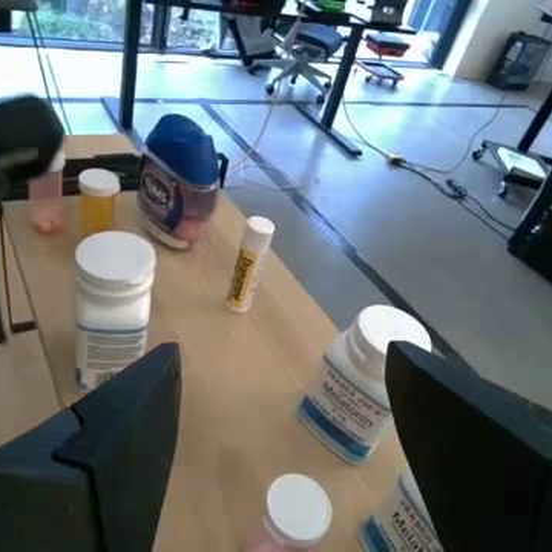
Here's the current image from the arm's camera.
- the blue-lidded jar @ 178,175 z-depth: 35.3 centimeters
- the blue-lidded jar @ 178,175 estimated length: 9.5 centimeters
